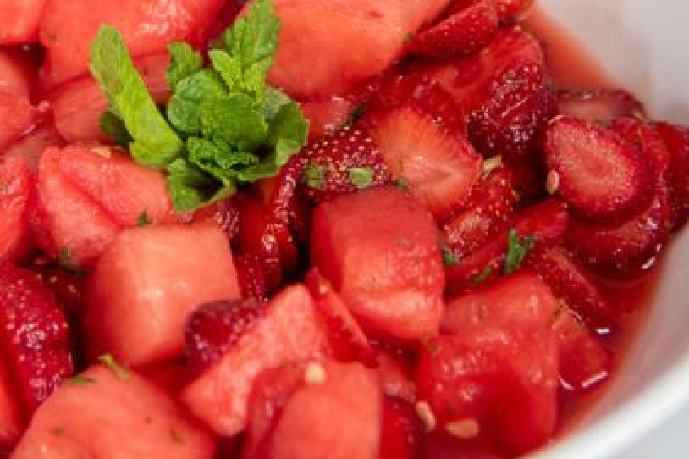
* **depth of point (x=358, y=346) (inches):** 32.7
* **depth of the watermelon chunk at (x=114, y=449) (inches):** 31.8
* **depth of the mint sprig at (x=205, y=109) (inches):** 34.1
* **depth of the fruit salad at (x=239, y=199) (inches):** 34.2
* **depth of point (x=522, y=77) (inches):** 35.2
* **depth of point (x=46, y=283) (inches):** 33.8
